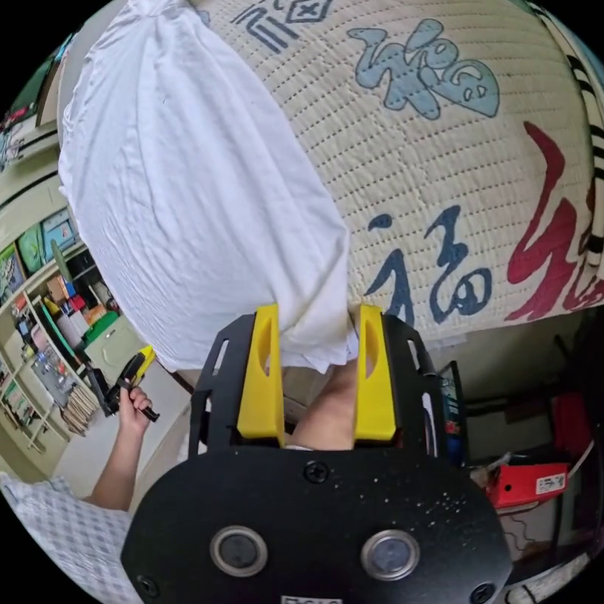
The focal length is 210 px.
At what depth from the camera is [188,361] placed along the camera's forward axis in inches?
17.64

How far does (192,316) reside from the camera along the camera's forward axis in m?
0.32

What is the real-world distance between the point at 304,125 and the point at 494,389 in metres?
1.51

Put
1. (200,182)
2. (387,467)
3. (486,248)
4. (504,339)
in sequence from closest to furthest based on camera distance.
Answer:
(387,467) < (486,248) < (200,182) < (504,339)

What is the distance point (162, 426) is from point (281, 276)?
3.09m

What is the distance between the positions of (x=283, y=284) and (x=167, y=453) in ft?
10.06

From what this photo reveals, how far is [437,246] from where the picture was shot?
0.479 ft

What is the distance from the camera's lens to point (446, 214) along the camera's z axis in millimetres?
131

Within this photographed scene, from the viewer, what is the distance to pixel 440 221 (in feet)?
0.45

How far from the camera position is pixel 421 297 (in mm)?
176

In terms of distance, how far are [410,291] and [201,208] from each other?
0.753 ft

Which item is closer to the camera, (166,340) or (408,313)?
(408,313)

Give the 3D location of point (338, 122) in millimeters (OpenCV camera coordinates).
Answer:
(25, -139, 127)

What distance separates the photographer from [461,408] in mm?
708

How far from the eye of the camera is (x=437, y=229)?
14.0 cm

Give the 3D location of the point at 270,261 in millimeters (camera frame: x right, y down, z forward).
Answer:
(-33, -42, 216)

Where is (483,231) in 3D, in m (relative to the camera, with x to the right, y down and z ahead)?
(0.141, -0.059, 0.122)

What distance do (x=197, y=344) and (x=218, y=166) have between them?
31.3 centimetres

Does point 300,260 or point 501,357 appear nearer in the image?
point 300,260

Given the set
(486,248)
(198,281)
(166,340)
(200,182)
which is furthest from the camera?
(166,340)

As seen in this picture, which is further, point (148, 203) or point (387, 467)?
point (148, 203)

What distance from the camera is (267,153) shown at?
0.16m

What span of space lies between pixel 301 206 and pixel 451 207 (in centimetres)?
12.7
